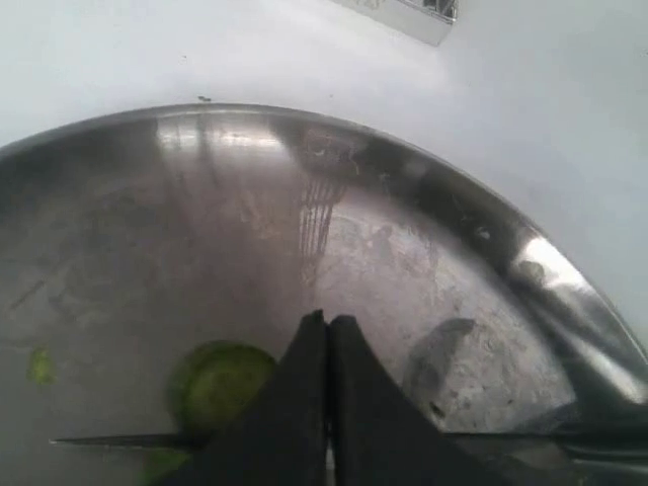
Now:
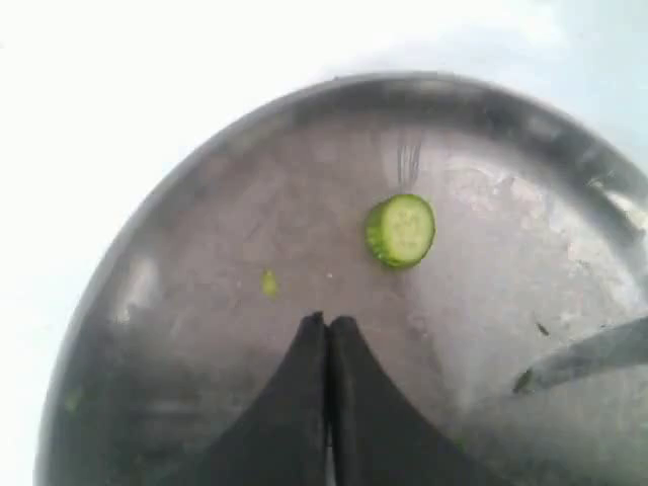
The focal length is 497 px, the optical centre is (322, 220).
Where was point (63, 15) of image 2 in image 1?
out of view
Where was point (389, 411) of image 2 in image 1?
on the gripper
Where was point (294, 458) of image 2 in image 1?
on the gripper
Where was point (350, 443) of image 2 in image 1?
on the gripper
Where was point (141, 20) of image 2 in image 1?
out of view
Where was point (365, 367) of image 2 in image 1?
on the gripper
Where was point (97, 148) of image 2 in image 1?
out of view
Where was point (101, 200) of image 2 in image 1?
out of view
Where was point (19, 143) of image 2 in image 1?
out of view
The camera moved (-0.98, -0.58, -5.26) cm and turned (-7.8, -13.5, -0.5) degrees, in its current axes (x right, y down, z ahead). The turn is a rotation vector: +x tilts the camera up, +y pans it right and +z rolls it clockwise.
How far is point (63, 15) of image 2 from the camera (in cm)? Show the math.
Same point in image 1: out of view, so can't triangulate
Estimated depth ≈ 21.0 cm
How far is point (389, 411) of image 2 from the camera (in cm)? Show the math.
Same point in image 1: it moves with the camera, so can't triangulate
Estimated depth ≈ 7.7 cm
